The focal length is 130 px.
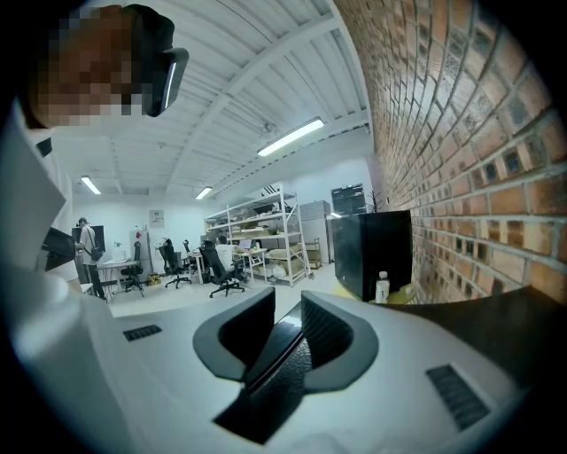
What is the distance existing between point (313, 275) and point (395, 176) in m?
2.345

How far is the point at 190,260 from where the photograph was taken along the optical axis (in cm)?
292.5

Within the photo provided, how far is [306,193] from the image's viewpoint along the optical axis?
3.965m

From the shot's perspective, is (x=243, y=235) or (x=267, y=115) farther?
(x=243, y=235)

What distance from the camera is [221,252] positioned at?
2.387 m

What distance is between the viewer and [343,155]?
7.923ft

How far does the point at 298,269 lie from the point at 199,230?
11.441ft

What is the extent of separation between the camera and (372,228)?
2.036 feet

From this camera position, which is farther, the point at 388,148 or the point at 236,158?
the point at 236,158

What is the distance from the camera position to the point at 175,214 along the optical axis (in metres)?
3.582

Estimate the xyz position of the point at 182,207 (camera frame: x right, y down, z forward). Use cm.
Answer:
(-336.4, -54.4, 373.6)

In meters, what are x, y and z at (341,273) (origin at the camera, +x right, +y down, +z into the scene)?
(0.409, 0.359, 0.884)

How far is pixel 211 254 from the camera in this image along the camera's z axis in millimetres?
2112

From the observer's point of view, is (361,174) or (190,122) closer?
(190,122)

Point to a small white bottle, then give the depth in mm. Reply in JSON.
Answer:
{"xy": [383, 286], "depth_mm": 549}

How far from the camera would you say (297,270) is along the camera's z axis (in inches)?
108.09

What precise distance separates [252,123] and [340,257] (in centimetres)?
236.8

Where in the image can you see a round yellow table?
(403, 295)

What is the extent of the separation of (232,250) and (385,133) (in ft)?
9.372
